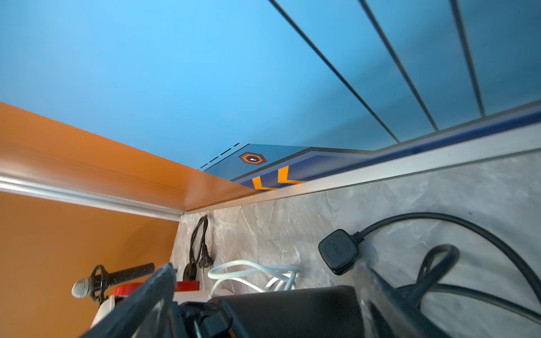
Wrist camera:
<question>What's the grasp width for the plug? A rough figure will do.</question>
<answer>5 centimeters.</answer>
